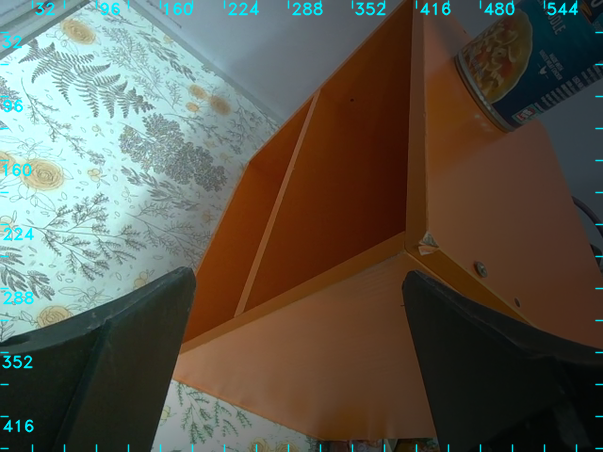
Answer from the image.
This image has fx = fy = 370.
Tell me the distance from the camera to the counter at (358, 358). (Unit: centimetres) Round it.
24 cm
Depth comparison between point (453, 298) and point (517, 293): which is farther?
Point (517, 293)
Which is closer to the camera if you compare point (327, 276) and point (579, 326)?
Point (327, 276)
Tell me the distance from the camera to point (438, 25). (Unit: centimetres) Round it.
32 cm
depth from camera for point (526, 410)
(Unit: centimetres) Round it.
6 cm
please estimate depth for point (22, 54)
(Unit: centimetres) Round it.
44 cm
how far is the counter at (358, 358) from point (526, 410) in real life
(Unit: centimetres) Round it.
19 cm
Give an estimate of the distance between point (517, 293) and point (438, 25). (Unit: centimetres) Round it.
25 cm
